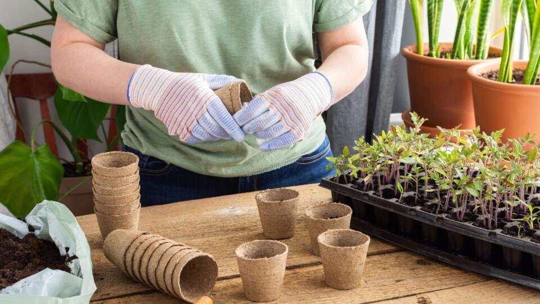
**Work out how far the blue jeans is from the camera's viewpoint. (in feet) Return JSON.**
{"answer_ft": 5.2}

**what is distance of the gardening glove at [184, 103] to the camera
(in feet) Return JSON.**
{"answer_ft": 4.5}

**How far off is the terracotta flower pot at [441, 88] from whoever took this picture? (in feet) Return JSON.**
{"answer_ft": 6.5}

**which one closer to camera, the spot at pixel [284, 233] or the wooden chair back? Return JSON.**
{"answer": "spot at pixel [284, 233]"}

